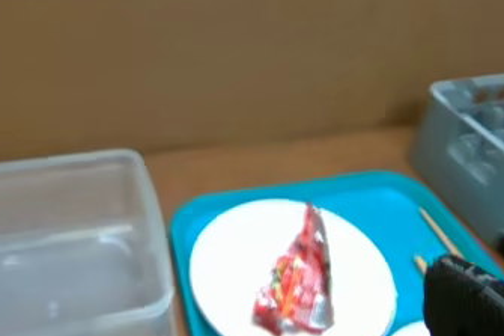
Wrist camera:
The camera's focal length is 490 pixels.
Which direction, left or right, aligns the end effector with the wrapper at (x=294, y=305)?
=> right
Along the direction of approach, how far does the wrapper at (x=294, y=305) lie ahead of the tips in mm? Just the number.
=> 218
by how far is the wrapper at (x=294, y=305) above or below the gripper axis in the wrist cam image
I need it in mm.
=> down by 258
